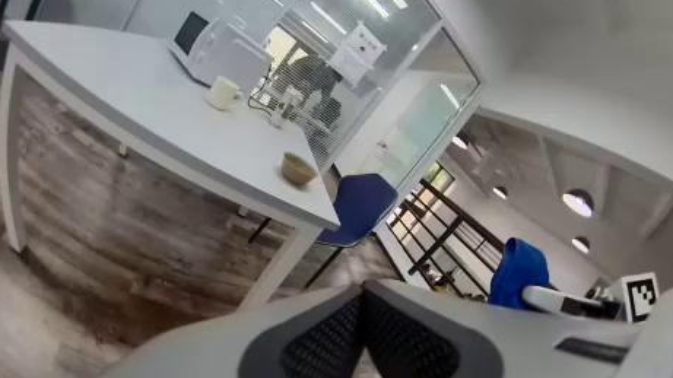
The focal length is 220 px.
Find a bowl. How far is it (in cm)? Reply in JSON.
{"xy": [297, 170], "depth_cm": 55.8}
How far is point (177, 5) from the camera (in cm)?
107.9
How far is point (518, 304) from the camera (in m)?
0.202
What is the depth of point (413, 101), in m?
2.444
